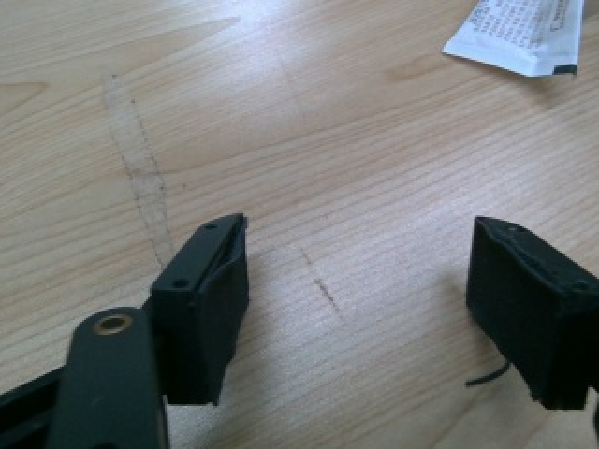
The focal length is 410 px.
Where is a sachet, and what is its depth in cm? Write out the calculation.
Position in the image: (517, 30)
Edges: (450, 38), (579, 38)
Span in pixels = 579 - 450 = 129 px
Real span ≈ 4.2 cm
Depth = focal length * real span / span in pixels = 410 * 4.2 / 129 = 13.3 cm
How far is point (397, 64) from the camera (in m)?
0.146
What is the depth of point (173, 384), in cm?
6.9
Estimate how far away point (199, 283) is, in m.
0.069
